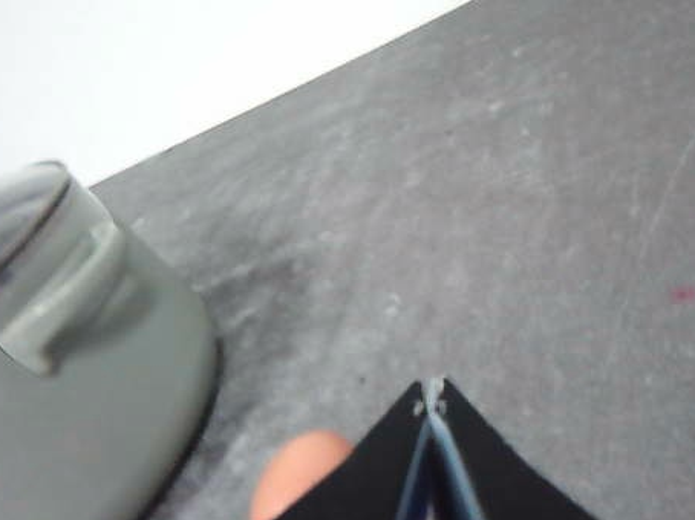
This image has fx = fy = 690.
sideways move needed to align with the pot at (x=60, y=375) (centimetres)? Count right as positive.
-15.8
sideways move needed to align with the egg at (x=299, y=474) (centimetres)? Use signs: + is right.
-3.9
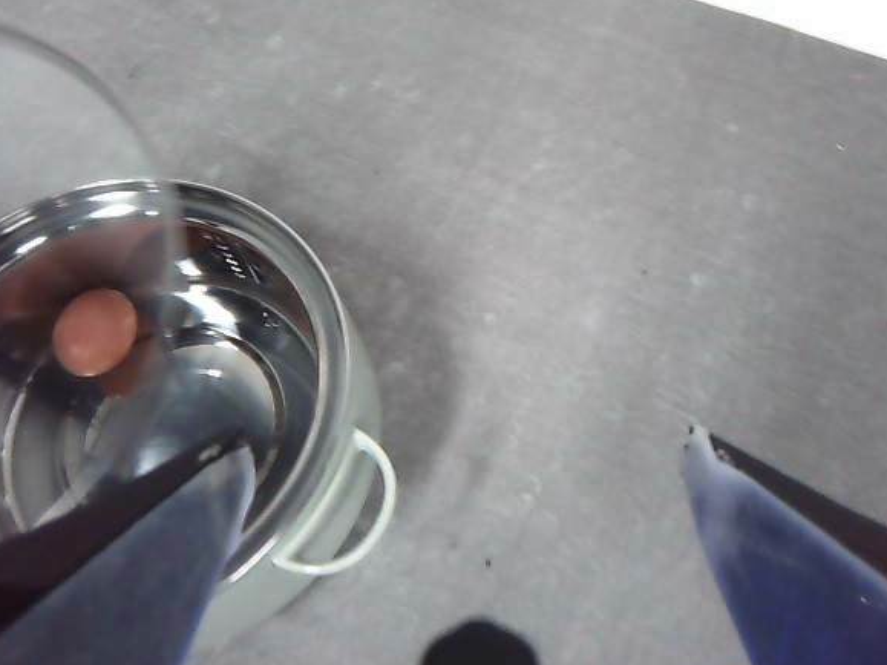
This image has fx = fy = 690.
sideways move needed to align with the egg at (x=94, y=330) (centimetres)? Use signs: + is right.
-21.9
